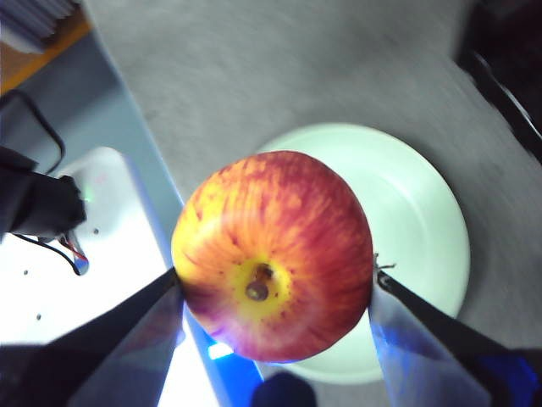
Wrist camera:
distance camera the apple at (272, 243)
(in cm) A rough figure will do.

11cm

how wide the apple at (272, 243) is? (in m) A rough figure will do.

0.06m

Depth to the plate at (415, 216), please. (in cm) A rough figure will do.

31cm

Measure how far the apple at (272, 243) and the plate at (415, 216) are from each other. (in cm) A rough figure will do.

24cm

